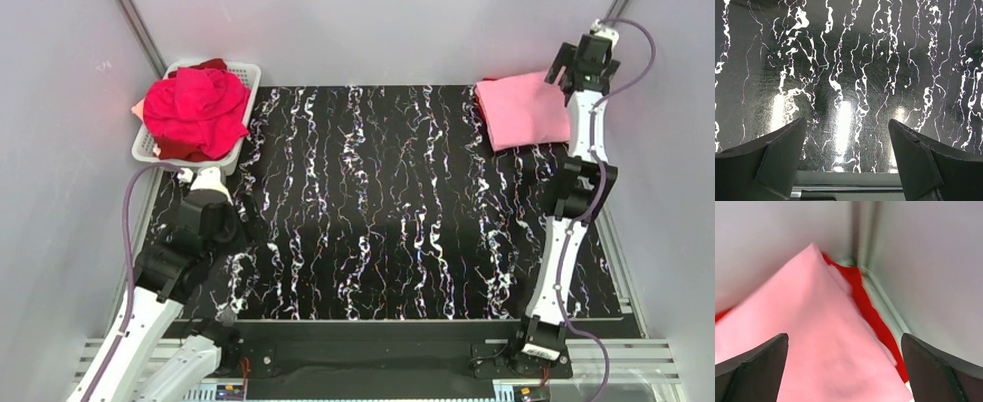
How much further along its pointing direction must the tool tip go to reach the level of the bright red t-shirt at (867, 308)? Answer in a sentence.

The along-axis distance from the fingertips to the bright red t-shirt at (867, 308) works out to 86 millimeters.

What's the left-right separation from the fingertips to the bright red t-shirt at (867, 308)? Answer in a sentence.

The arm's lateral step to align the jaws with the bright red t-shirt at (867, 308) is 29 millimeters to the right.

